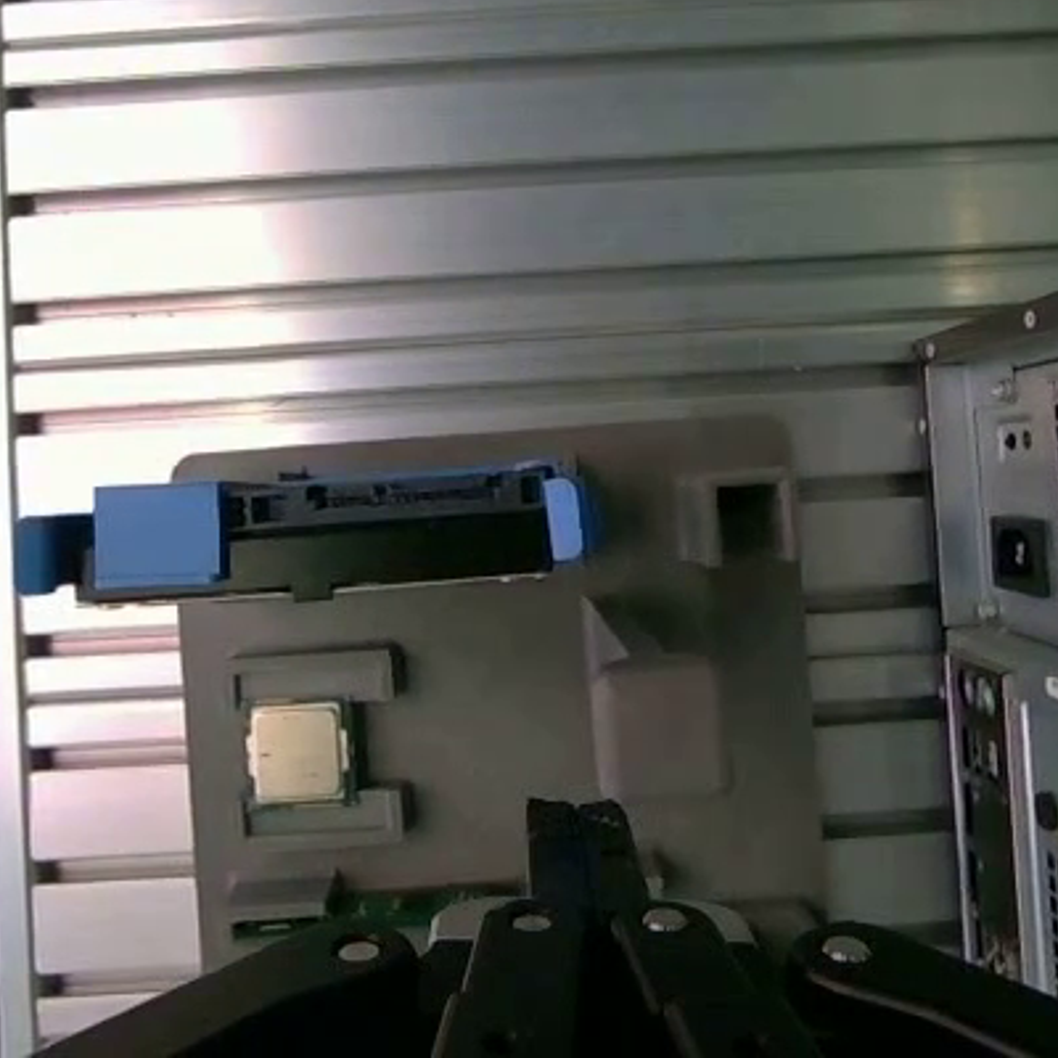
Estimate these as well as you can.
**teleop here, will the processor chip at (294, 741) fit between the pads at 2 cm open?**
no

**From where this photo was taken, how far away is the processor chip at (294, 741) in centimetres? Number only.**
35

